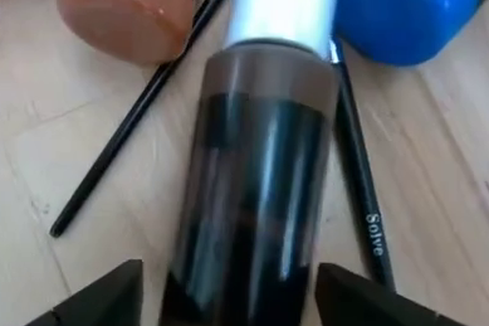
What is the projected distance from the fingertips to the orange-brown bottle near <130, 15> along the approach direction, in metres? 0.008m along the approach axis.
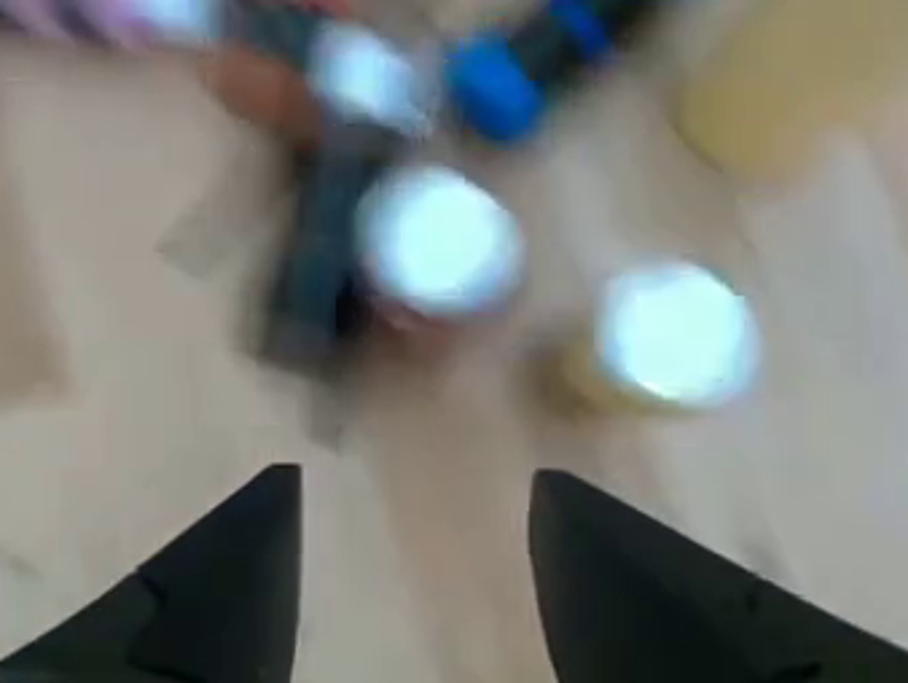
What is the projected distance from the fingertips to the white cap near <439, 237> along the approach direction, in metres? 0.080m along the approach axis.
